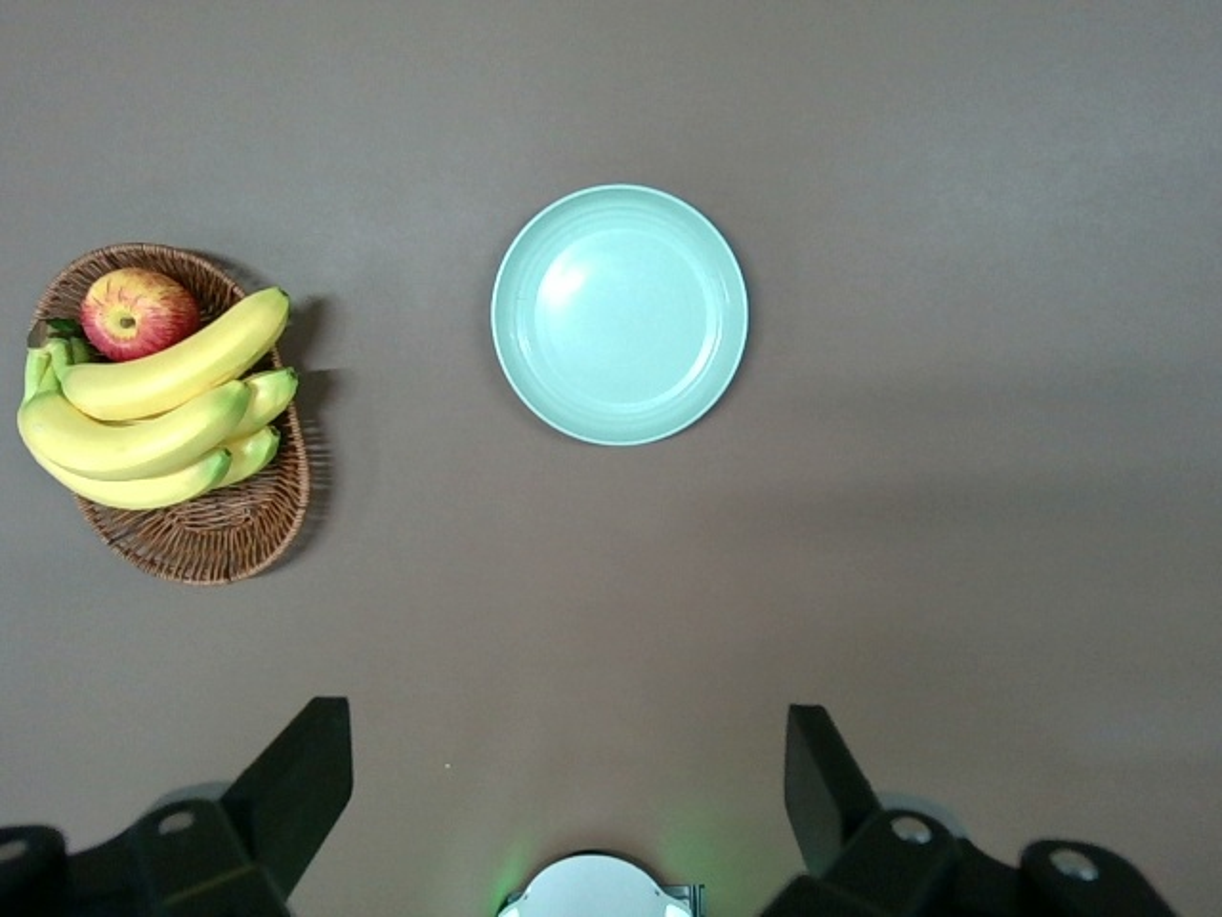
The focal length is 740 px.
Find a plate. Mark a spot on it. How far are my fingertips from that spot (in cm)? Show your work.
Where the fingertips would meet: pixel (570, 746), depth ≈ 16.4 cm
Plate: pixel (621, 291), depth ≈ 58.7 cm
Forward = object depth - fingertip depth = 58.7 - 16.4 = 42.3 cm
Right of the fingertips ≈ 1.4 cm
Down from the fingertips ≈ -20.1 cm
Total distance = √(forward² + right² + down²) = √(42.3² + 1.4² + (-20.1)²) = 46.9 cm
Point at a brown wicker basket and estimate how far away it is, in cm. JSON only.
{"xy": [222, 535], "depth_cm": 63.7}
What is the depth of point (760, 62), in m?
0.555
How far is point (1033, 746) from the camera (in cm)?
67.1
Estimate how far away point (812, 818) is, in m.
0.130
